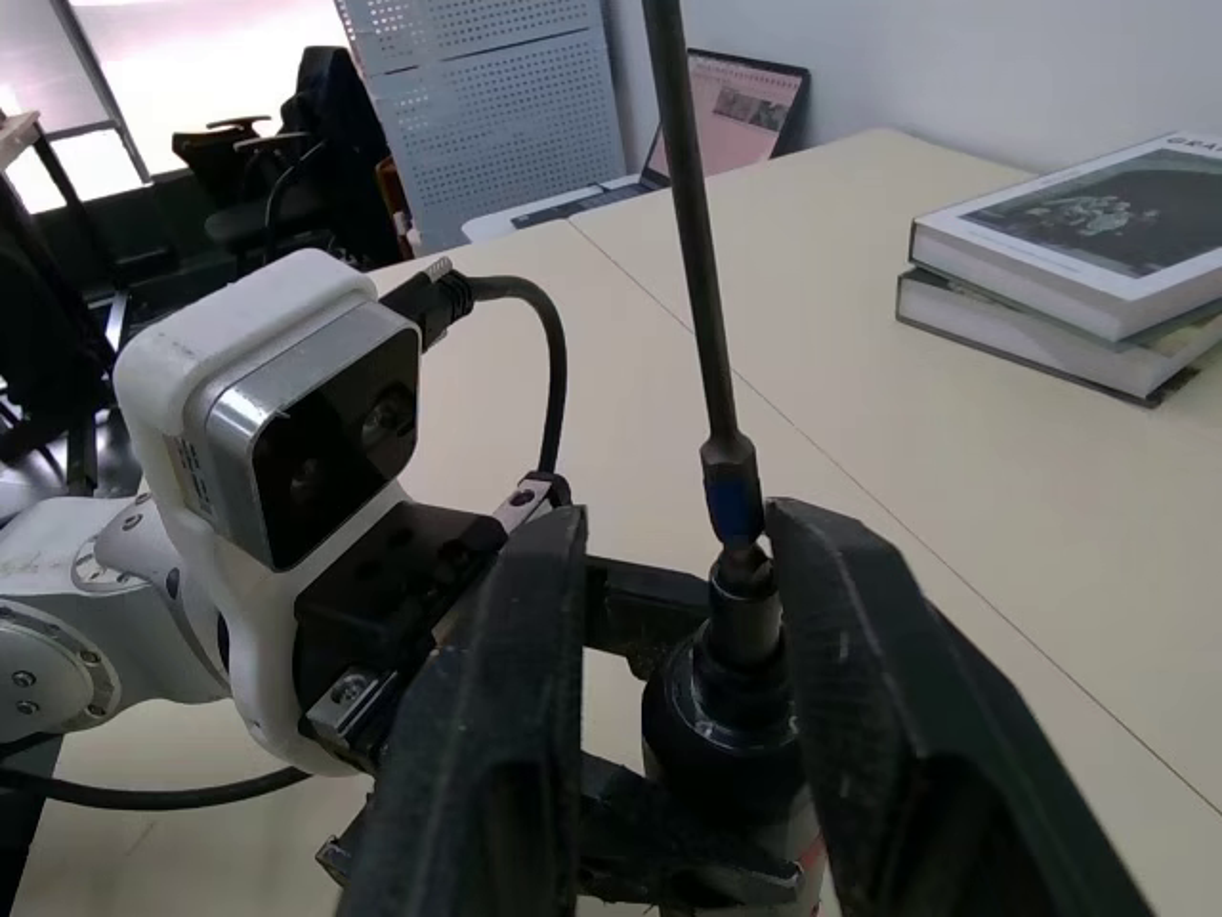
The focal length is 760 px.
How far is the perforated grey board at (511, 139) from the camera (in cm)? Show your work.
Real size ≈ 42.0 cm
Endpoints: (398, 165), (616, 116)
Size in pixels = √((616 − 398)² + (165 − 116)²) = 223 px
Depth = focal length × real size ÷ size in pixels = 760 × 42.0 ÷ 223 = 143.1 cm
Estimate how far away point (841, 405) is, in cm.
43.6
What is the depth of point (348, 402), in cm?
13.5
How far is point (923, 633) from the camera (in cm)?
6.7
